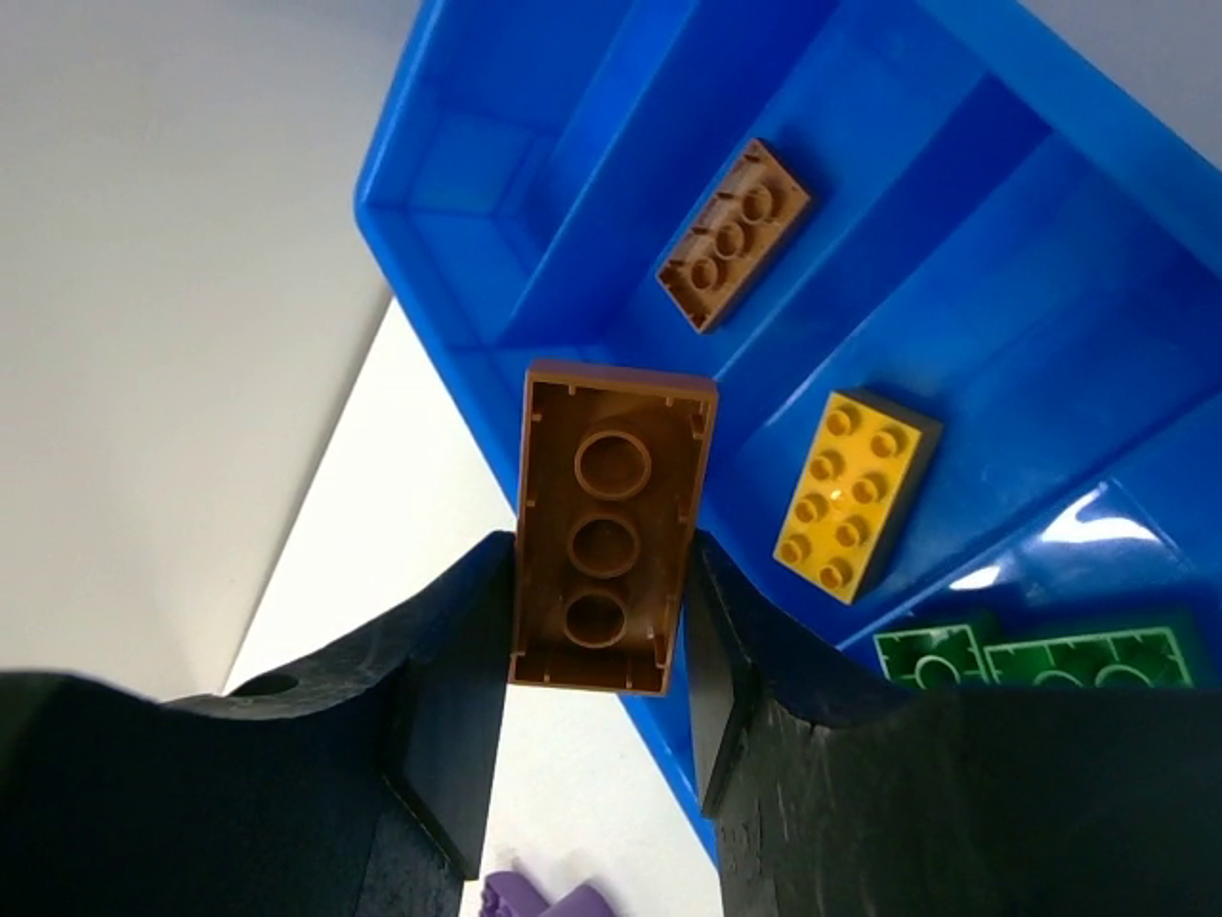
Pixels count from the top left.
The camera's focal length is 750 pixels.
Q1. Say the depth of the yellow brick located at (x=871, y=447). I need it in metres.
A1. 0.229 metres

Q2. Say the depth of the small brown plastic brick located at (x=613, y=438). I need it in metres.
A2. 0.129 metres

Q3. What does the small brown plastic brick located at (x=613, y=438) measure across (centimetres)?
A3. 3.1 centimetres

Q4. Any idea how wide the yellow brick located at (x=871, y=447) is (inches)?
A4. 1.4 inches

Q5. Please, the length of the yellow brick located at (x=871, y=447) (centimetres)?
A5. 6.4 centimetres

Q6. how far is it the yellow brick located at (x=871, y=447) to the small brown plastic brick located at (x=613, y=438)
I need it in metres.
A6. 0.126 metres

